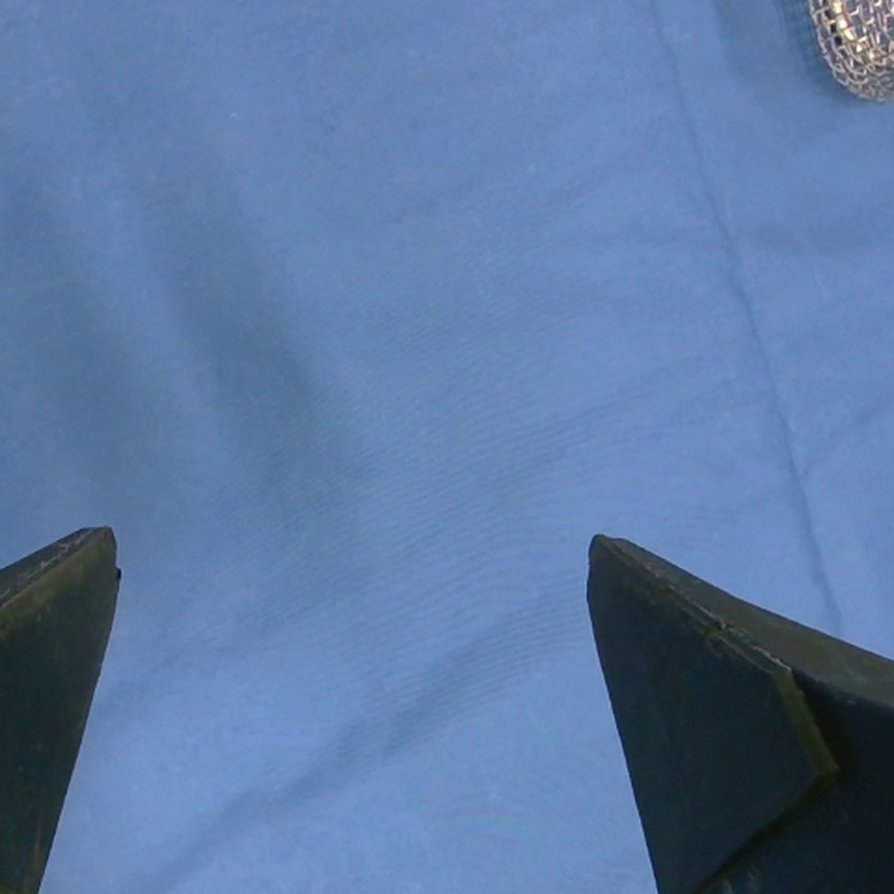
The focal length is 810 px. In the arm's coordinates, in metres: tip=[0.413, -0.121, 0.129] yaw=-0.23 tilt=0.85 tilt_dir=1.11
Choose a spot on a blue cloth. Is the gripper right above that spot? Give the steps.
Blue cloth: pixel (382, 293)
Where the gripper would land: (267, 491)
Gap right in the picture: about 0.038 m
Gap up in the picture: about 0.063 m
Picture right, in the arm's axes = (cos(yaw), sin(yaw)) = (cos(-0.23), sin(-0.23)) = (0.974, -0.228)
Picture up, in the arm's axes = (-sin(yaw), cos(yaw)) = (0.228, 0.974)
Move = gap right * picture right + gap up * picture up = 0.038 * (0.974, -0.228) + 0.063 * (0.228, 0.974) = (0.051, 0.053) m
Goal = tip + move = (0.413, -0.121) + (0.051, 0.053) = (0.464, -0.068) m
Distance to move = sqrt(0.051^2 + 0.053^2) = 0.074 m
Lined up (within 0.02 m)? 0.074 >= 0.02, so no
